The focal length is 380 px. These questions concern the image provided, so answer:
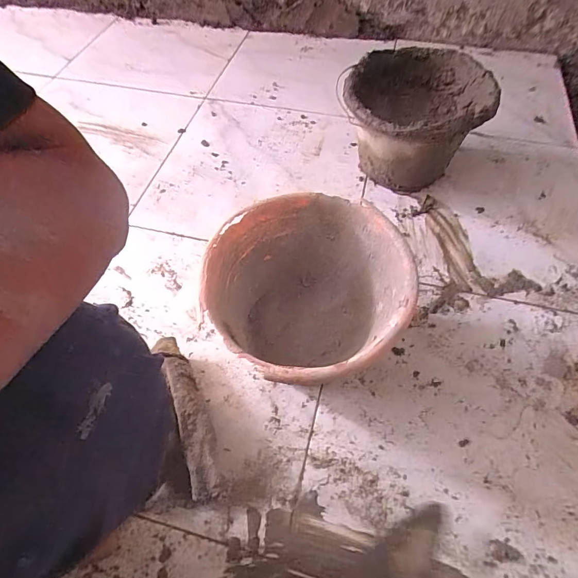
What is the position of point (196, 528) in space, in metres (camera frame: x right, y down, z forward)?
(-0.104, 0.269, 0.430)

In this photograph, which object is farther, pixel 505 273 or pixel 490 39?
pixel 490 39

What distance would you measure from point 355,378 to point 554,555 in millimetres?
276

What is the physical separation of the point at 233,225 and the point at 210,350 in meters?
0.19

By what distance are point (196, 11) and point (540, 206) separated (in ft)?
3.27

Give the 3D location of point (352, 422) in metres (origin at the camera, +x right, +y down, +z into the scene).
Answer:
(0.081, 0.171, 0.490)

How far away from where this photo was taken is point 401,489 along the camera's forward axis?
1.467 feet

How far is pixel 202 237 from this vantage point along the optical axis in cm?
66.1

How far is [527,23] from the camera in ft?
3.08

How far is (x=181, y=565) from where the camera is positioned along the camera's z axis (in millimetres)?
411

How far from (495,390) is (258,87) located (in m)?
0.79

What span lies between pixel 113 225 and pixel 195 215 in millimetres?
492

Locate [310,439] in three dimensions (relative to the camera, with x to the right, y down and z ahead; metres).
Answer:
(0.027, 0.189, 0.480)

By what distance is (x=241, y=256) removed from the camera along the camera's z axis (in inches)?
19.07

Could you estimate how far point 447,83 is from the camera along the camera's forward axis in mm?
683

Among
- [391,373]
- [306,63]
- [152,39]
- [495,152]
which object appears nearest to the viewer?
[391,373]

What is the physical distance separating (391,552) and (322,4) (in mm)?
1129

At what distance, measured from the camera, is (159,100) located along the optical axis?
34.80 inches

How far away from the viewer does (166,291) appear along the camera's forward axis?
0.60 metres

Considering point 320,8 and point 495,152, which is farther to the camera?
point 320,8

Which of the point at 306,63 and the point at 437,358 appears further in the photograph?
the point at 306,63

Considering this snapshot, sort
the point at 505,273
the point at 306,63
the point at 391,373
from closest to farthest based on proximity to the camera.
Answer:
the point at 391,373 < the point at 505,273 < the point at 306,63

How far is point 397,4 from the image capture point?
928 mm
